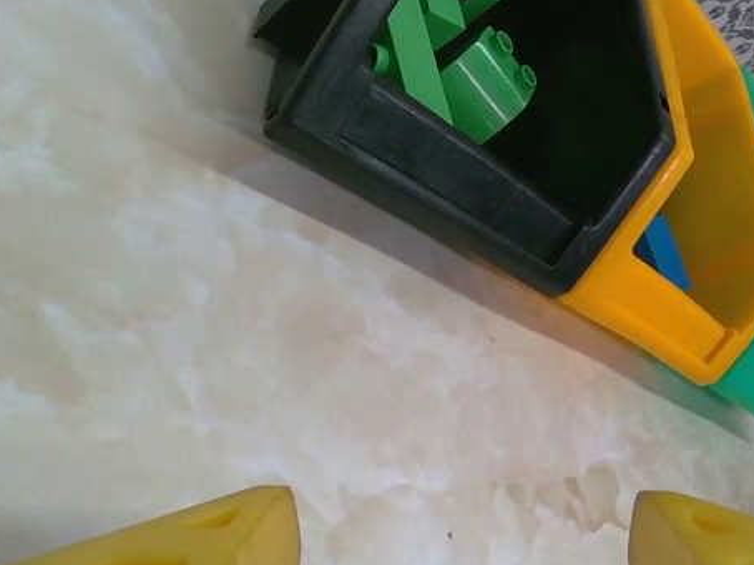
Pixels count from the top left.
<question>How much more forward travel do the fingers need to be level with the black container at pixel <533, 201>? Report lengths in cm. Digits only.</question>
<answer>13.1</answer>
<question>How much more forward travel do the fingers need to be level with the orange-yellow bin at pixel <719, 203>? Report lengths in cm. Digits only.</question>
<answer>24.7</answer>
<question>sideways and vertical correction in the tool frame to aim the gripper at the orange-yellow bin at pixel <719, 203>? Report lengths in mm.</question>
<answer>right: 130, down: 37</answer>
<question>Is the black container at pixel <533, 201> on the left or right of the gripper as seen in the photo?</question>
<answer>right</answer>
